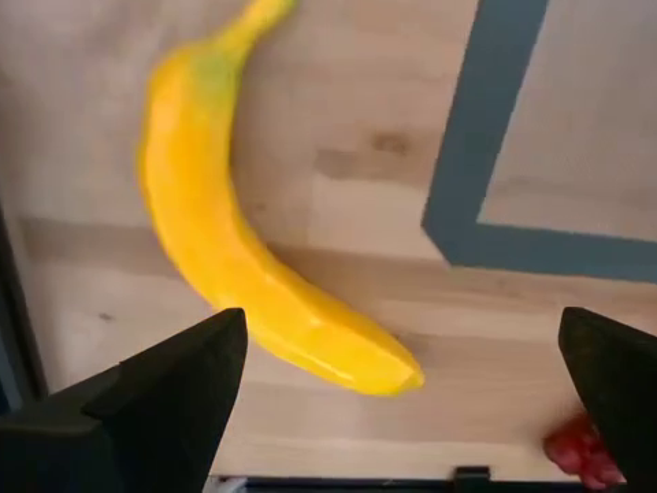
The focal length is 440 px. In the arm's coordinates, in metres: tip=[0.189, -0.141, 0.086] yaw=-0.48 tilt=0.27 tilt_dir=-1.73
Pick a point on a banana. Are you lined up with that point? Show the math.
Banana: pixel (304, 326)
Going straight down, the gripper lands at: (363, 170)
Offset right in the picture ~ -0.028 m
Offset up in the picture ~ -0.054 m
Picture right, in the arm's axes = (cos(yaw), sin(yaw)) = (cos(-0.48), sin(-0.48)) = (0.887, -0.462)
Picture up, in the arm's axes = (-sin(yaw), cos(yaw)) = (0.462, 0.887)
Move = offset right * picture right + offset up * picture up = -0.028 * (0.887, -0.462) + (-0.054) * (0.462, 0.887) = (-0.050, -0.035) m
Target = tip + move = (0.189, -0.141) + (-0.050, -0.035) = (0.139, -0.176) m
Length of the move = sqrt((-0.050)**2 + (-0.035)**2) = 0.061 m
Lined up (within 0.02 m)? 0.061 >= 0.02, so no
